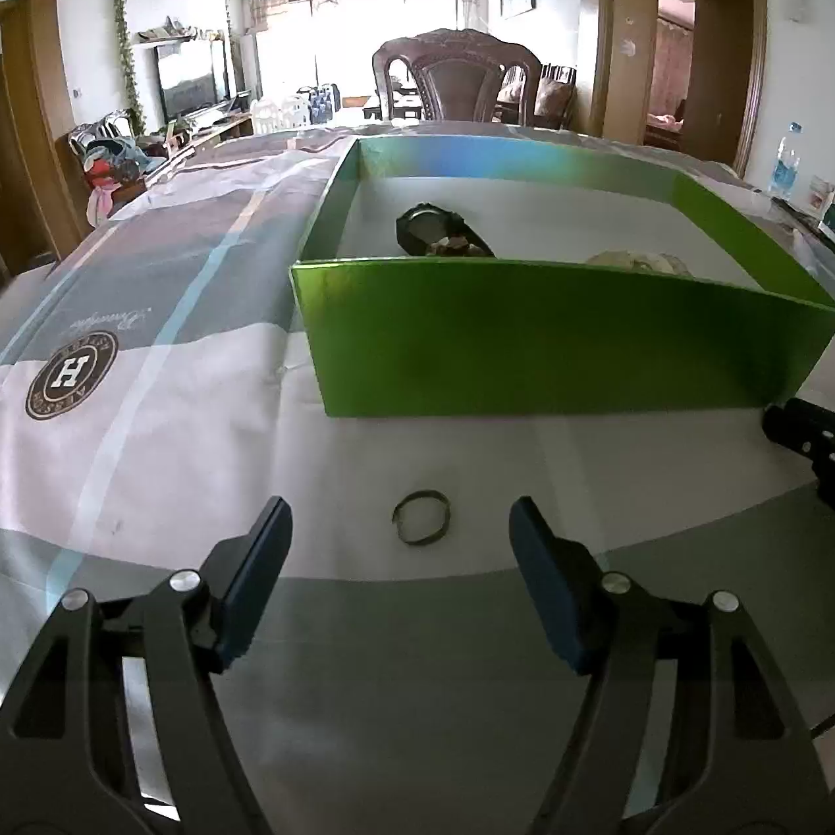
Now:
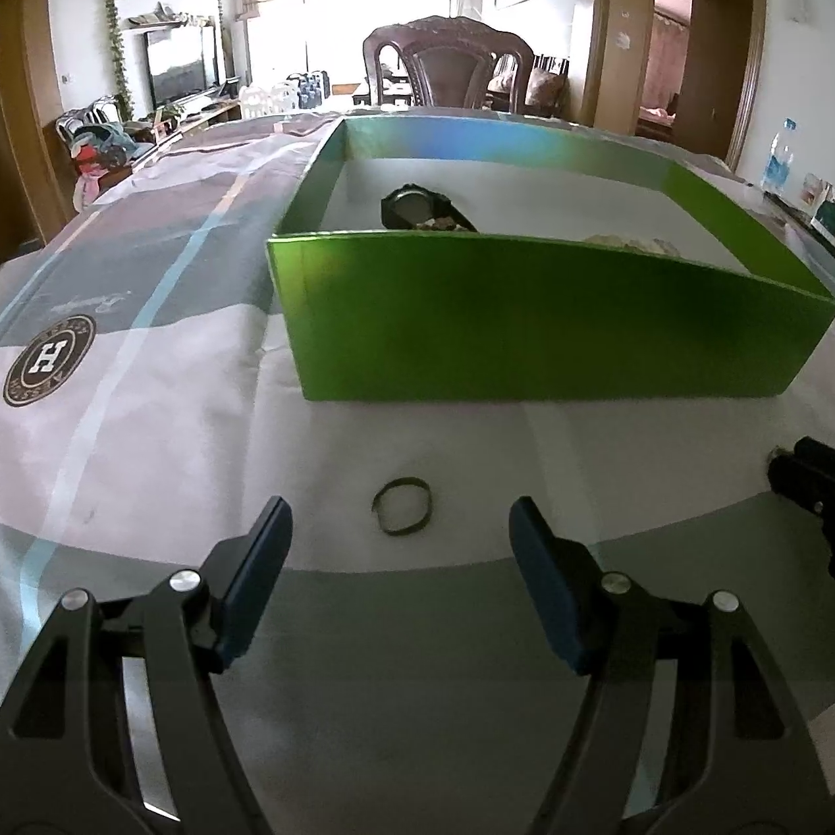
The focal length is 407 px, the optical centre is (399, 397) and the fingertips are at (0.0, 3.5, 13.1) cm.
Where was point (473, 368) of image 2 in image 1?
[486, 385]
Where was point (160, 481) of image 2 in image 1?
[185, 495]
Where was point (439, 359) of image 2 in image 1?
[454, 377]
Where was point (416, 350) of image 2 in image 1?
[432, 368]
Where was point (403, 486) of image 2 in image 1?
[422, 498]
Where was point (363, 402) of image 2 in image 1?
[382, 419]
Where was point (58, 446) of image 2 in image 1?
[82, 460]
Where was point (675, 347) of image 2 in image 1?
[682, 361]
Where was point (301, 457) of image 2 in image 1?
[323, 472]
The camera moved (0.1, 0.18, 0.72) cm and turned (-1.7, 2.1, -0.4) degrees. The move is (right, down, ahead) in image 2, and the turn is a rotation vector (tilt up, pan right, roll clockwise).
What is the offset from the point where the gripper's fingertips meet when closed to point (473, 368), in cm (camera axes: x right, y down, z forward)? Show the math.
Same point in image 1: (486, 385)
Lens distortion: small
Corrected for the turn = (486, 385) rotated by (1.7, -2.1, 0.4) degrees = (471, 374)
Shift in y = 374 − 368 = 6 px, too small to triangulate
Depth ≈ 14.8 cm
Right of the camera = (x − centre x) × depth / focal length = (473 − 399) × 14.8 / 407 = 2.7 cm
Down from the camera = (y − centre y) × depth / focal length = (368 − 397) × 14.8 / 407 = -1.1 cm
Offset = (right, down, depth) − fingertips = (2.7, -1.1, 14.8) − (0.0, 3.5, 13.1) = (2.7, -4.6, 1.7) cm
Between the fingers? no
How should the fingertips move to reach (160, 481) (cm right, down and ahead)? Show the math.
Same point in image 1: (185, 495)
Lens distortion: too large to triangulate
Depth ≈ 13.8 cm
Right of the camera ≈ -9.5 cm
Down from the camera ≈ 3.3 cm
Offset = (right, down, depth) − fingertips = (-9.5, 3.3, 13.8) − (0.0, 3.5, 13.1) = (-9.5, -0.2, 0.7) cm
Between the fingers? no
